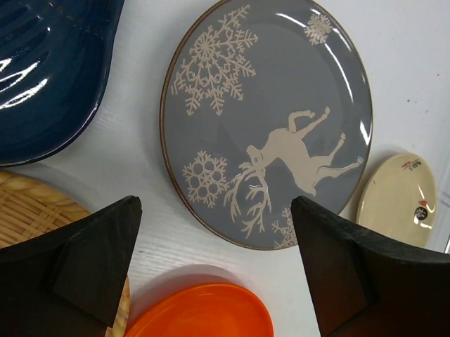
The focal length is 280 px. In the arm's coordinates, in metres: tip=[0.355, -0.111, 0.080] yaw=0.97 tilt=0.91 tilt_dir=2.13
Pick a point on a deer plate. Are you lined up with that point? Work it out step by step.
Deer plate: at (267, 126)
Going straight down, the gripper lands at: (184, 190)
Offset right in the image ~ 0.077 m
Offset up in the image ~ 0.048 m
Image right, in the arm's axes = (cos(yaw), sin(yaw)) = (cos(0.97), sin(0.97)) = (0.565, 0.825)
Image up, in the arm's axes = (-sin(yaw), cos(yaw)) = (-0.825, 0.565)
Move = offset right * image right + offset up * image up = 0.077 * (0.565, 0.825) + 0.048 * (-0.825, 0.565) = (0.004, 0.091) m
Goal = tip + move = (0.355, -0.111) + (0.004, 0.091) = (0.359, -0.020) m
Distance to move = sqrt(0.004**2 + 0.091**2) = 0.091 m
Lined up (within 0.02 m)? 0.091 >= 0.02, so no
